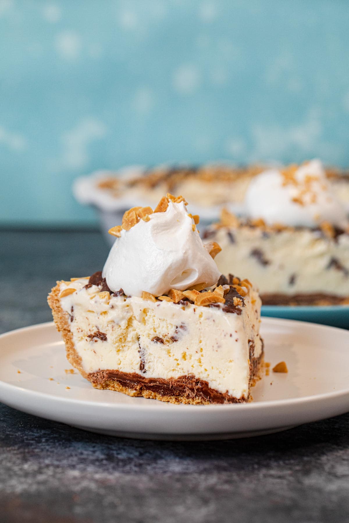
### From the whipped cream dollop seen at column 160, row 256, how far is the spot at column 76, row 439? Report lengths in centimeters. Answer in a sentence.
distance from the whipped cream dollop seen at column 160, row 256 to the spot at column 76, row 439 is roughly 9.6 cm

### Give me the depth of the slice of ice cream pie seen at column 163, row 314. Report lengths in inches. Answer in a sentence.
Looking through the camera, the slice of ice cream pie seen at column 163, row 314 is about 17.2 in away.

